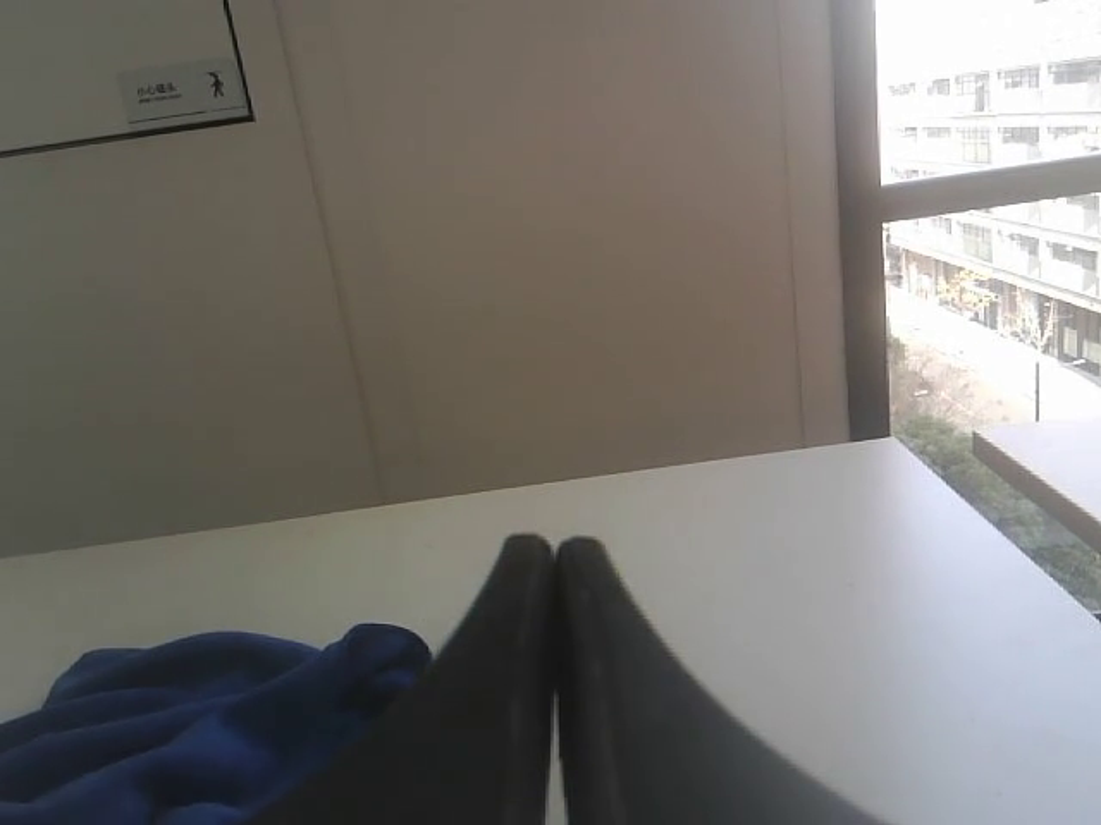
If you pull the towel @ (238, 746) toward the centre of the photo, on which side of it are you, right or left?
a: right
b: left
a
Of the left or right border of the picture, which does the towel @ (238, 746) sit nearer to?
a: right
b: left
b
